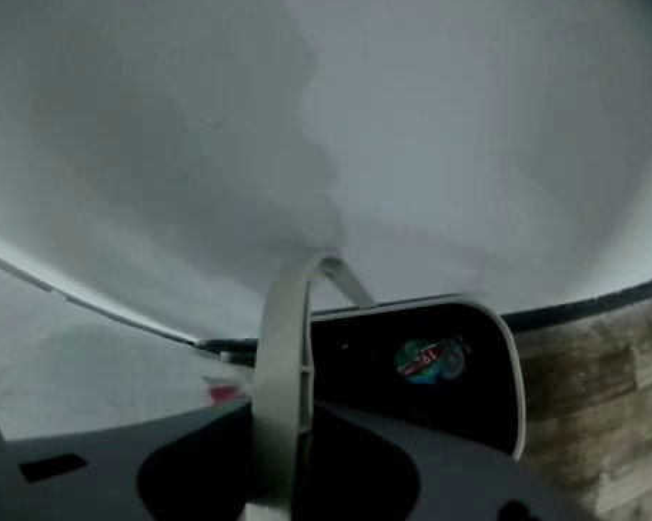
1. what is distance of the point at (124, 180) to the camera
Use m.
Roughly 0.071 meters.
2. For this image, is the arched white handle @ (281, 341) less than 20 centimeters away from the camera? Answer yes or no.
Yes.
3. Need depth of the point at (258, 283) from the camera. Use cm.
Roughly 15.8 centimeters.
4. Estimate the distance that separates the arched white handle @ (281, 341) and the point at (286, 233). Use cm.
Roughly 5.6 centimeters.
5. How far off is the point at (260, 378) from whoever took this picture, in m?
Roughly 0.073 meters.
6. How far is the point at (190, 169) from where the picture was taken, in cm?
Roughly 7.5 centimeters.
